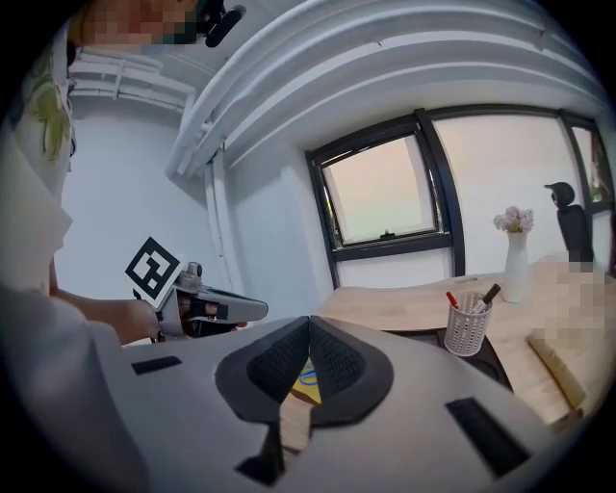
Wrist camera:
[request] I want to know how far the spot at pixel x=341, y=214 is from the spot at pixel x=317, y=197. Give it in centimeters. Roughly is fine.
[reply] 27 centimeters
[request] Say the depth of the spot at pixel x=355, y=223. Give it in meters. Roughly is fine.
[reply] 1.22 meters
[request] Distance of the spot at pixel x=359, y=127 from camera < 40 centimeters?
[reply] No
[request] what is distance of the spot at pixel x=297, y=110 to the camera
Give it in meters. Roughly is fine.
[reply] 0.83 meters
